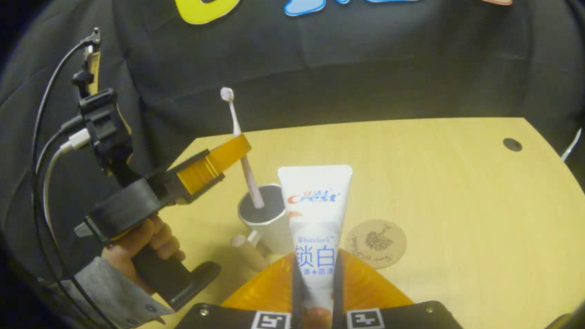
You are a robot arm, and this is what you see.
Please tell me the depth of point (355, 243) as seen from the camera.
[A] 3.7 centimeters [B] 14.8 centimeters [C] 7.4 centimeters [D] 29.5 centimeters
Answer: D
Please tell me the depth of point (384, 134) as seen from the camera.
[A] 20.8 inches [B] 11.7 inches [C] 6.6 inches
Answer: A
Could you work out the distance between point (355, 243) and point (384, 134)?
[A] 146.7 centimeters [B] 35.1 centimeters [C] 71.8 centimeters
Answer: B
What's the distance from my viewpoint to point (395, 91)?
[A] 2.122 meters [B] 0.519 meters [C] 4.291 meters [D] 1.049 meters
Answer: B
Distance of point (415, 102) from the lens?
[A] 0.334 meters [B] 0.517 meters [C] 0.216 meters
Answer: B
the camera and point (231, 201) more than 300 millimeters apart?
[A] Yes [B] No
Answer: A
